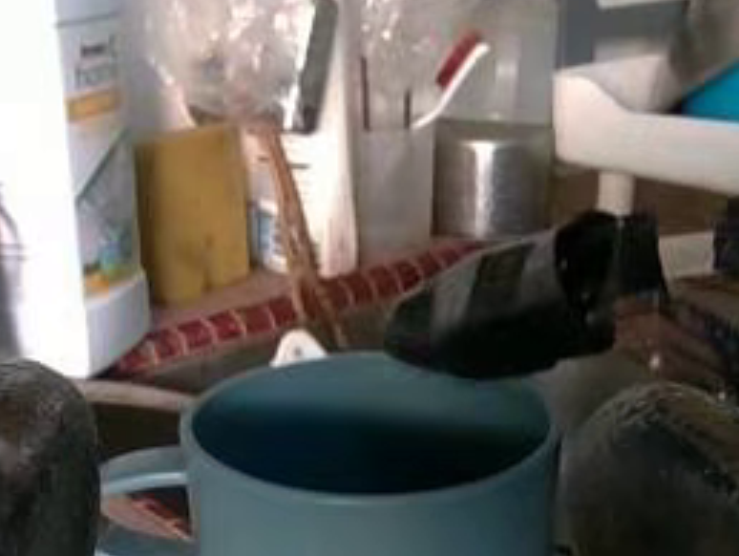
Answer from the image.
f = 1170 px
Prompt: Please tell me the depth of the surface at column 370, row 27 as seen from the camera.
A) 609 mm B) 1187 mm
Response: A

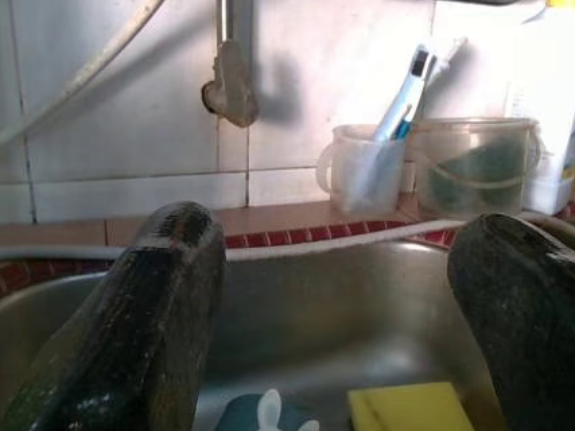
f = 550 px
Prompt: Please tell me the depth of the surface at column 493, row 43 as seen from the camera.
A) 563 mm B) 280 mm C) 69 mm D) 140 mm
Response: A

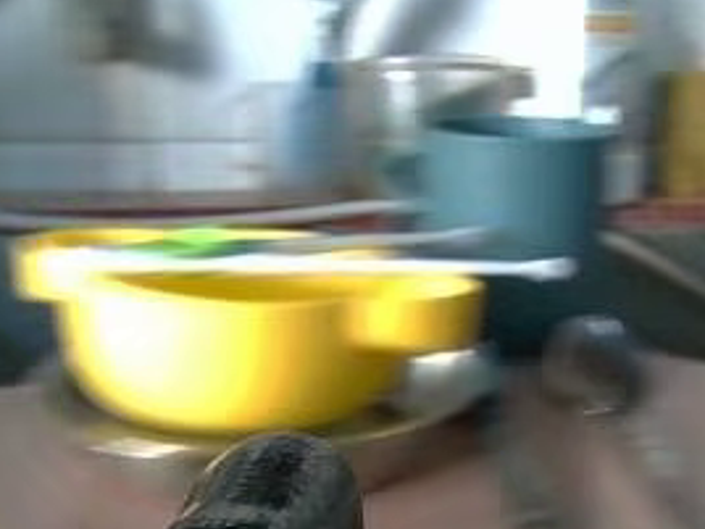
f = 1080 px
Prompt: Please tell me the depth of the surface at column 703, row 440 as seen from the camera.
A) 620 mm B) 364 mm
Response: B

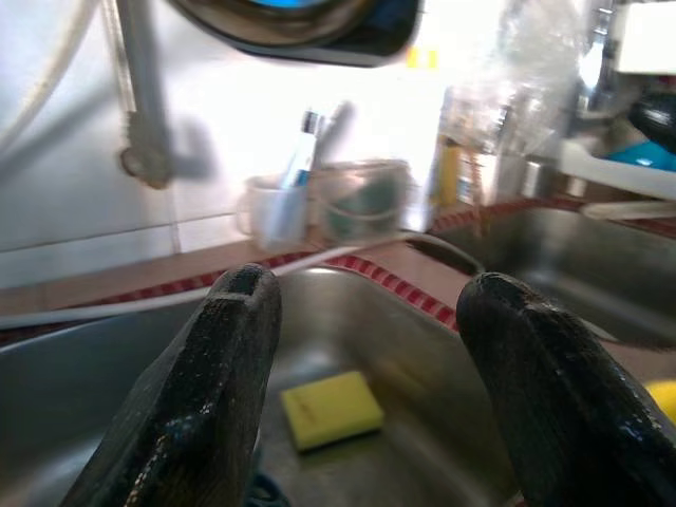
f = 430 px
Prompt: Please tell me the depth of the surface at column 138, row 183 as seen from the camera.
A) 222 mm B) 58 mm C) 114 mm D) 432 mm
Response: D

